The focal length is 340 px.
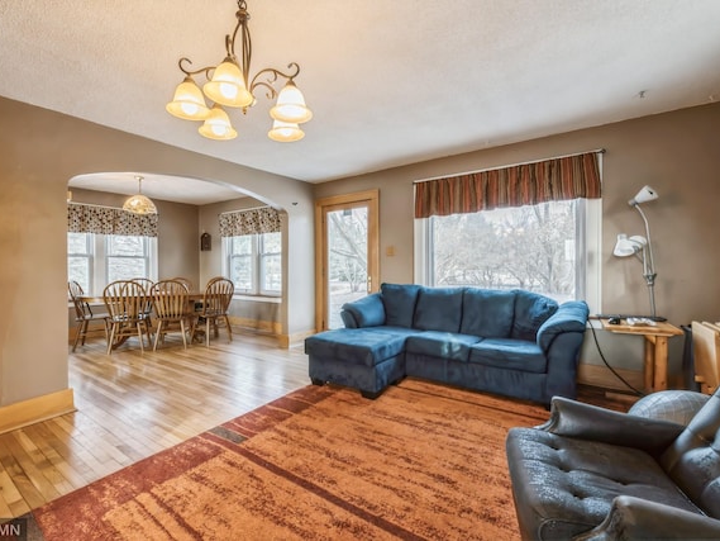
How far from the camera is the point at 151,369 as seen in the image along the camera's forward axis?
3.66m

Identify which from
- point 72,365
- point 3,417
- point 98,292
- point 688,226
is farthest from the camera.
point 98,292

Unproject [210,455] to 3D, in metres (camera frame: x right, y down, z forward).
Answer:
(-0.90, 1.11, 2.02)

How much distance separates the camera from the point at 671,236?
302 cm

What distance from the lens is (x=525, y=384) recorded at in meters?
2.78

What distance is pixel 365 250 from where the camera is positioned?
481 cm

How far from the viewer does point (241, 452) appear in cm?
205

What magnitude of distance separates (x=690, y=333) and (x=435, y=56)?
9.55 feet

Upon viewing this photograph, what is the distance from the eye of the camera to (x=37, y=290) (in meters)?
2.55

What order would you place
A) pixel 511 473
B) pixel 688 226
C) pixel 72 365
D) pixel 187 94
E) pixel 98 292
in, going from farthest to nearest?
pixel 98 292, pixel 72 365, pixel 688 226, pixel 187 94, pixel 511 473

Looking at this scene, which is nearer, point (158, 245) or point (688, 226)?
point (688, 226)

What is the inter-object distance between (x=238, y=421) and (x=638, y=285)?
11.7 ft

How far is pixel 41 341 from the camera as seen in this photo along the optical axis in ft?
8.42

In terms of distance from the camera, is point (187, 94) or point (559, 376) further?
point (559, 376)

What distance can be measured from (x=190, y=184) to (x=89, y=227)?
1.88 meters

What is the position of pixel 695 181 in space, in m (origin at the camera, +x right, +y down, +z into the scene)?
(2.76, -0.73, 2.94)

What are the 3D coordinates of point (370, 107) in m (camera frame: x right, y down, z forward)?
(0.08, -1.33, 2.80)

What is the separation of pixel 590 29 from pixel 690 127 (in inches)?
70.3

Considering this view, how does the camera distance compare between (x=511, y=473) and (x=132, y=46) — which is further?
(x=132, y=46)

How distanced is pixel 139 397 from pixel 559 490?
314cm

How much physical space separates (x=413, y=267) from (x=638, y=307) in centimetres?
221

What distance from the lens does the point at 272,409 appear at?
267 centimetres

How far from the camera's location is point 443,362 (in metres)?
3.11
